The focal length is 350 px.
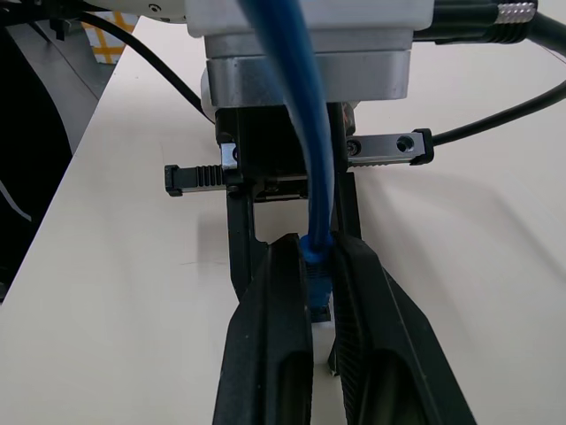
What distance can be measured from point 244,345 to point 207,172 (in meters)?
0.09

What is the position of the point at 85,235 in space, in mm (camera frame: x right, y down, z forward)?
(-107, 12, 191)

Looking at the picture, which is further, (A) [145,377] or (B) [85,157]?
(B) [85,157]

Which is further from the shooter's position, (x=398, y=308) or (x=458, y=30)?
(x=458, y=30)

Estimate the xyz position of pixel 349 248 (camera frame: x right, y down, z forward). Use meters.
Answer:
(0.016, 0.008, 0.081)

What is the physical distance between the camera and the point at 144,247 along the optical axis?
7.33 inches

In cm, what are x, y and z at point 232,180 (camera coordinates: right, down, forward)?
(-1.6, -1.2, 12.3)

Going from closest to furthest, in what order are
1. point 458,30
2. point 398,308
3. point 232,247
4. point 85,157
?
point 398,308 → point 458,30 → point 232,247 → point 85,157

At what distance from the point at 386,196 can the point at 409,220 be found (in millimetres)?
21

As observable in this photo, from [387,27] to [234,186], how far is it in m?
0.07

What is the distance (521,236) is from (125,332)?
21.0 centimetres

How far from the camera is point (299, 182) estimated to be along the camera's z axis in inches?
4.98

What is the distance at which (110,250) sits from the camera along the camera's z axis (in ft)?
0.61

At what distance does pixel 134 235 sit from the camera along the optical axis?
19.1 cm

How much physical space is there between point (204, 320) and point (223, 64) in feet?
0.39

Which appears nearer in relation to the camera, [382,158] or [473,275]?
[382,158]

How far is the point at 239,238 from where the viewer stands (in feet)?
0.41

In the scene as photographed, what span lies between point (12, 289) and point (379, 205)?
0.659 ft

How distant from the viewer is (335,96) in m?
0.09

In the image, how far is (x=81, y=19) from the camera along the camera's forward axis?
169 mm

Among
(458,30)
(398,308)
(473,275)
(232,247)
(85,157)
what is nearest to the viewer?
(398,308)

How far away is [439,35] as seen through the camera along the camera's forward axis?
0.10 metres

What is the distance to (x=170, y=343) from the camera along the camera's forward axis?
0.509 ft
